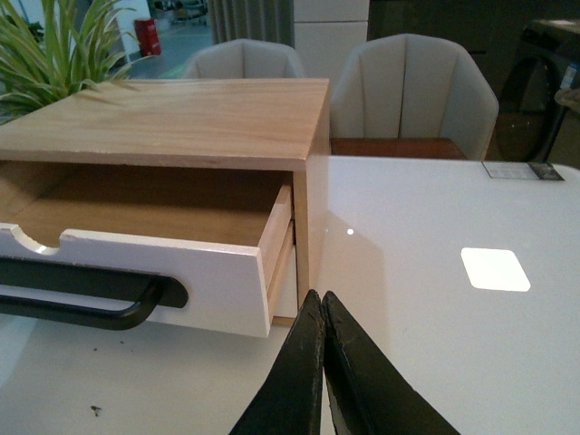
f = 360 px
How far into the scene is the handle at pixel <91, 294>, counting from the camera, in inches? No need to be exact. 10 in
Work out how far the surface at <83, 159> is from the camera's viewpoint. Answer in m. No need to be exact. 0.33 m
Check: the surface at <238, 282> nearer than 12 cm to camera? nope
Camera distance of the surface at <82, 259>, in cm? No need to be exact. 25 cm
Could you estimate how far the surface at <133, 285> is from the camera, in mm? 243 mm
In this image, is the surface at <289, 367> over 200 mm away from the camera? nope
